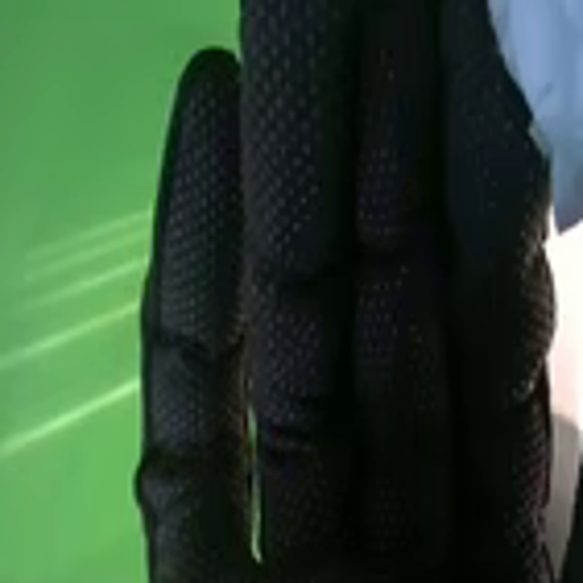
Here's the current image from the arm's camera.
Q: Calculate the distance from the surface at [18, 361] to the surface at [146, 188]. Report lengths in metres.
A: 0.348 m
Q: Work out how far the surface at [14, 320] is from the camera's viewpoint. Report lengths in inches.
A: 43.7 in
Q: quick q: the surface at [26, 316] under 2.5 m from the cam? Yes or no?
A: yes
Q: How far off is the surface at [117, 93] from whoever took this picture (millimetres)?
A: 1141 mm
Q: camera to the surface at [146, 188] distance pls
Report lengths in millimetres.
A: 1181 mm
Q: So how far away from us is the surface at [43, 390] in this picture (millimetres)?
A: 1145 mm
